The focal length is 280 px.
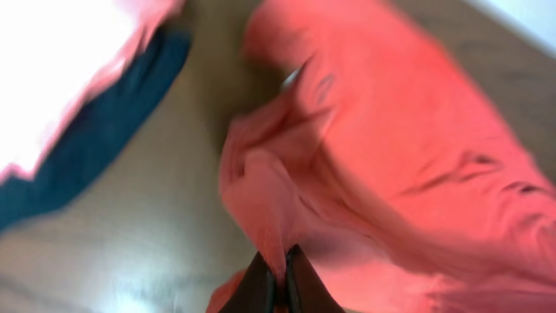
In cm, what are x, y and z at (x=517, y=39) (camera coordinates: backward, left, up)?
(-50.8, -43.1, 21.4)

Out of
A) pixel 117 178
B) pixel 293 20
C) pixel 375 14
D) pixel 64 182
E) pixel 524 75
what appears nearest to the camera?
pixel 64 182

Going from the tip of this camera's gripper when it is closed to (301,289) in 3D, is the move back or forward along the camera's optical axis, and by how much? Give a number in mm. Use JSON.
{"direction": "back", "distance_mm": 33}

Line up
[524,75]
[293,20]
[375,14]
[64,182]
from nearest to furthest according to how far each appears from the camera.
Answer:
1. [64,182]
2. [293,20]
3. [375,14]
4. [524,75]

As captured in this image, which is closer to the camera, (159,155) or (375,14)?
(159,155)

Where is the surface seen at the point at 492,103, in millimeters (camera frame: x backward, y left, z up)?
(-474, -359, 90)

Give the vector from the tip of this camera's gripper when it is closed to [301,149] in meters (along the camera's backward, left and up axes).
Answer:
(-0.207, -0.023, 0.041)

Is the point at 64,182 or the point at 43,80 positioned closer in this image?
the point at 43,80

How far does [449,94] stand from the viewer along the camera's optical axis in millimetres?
396

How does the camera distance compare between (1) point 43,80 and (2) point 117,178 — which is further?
(2) point 117,178

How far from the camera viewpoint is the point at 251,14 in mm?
358

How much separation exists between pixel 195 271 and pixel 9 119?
0.213 metres

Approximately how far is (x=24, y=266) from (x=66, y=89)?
0.185 meters

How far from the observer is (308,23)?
327 millimetres

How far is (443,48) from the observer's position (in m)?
0.452

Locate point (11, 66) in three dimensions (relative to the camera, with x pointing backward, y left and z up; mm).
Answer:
(-186, 179, 60)

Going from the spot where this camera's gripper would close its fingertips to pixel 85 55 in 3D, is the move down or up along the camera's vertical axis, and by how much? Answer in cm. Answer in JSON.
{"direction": "up", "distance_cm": 10.9}

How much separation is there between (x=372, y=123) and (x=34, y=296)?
392 millimetres

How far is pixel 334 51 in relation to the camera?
0.331 meters

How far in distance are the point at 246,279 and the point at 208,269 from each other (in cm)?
27.4

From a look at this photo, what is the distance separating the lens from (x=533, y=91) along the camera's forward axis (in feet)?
1.668

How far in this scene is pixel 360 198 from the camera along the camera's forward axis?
32.4cm

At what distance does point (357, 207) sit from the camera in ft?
1.056

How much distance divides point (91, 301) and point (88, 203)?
0.096 meters

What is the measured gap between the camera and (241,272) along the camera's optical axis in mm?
322

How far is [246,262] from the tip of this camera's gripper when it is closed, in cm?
25.1

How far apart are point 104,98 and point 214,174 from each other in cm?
13.2
